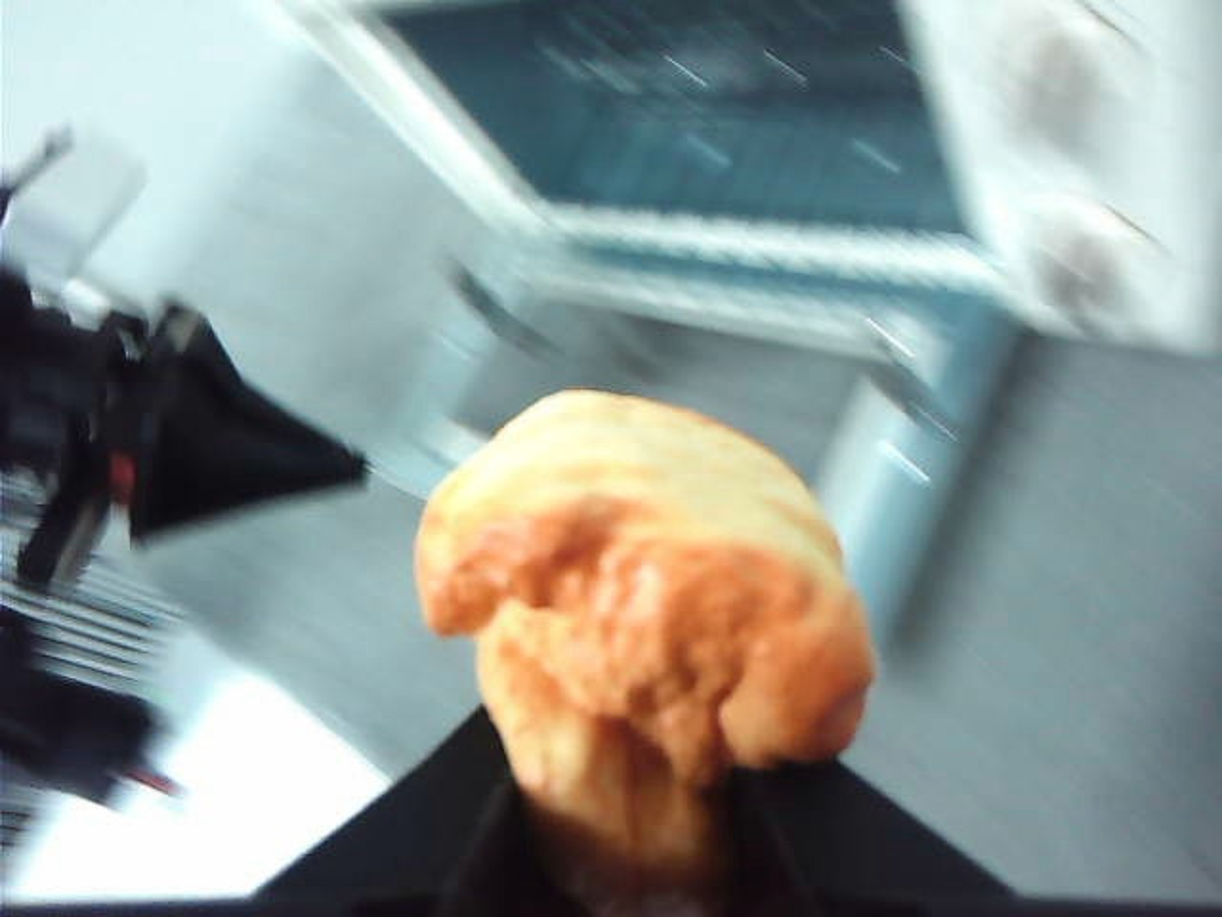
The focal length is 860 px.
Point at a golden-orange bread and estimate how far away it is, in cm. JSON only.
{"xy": [640, 575], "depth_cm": 7.6}
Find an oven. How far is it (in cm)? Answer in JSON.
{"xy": [1070, 155], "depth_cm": 24.4}
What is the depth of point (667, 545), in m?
0.078
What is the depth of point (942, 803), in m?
0.299
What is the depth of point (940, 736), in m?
0.309
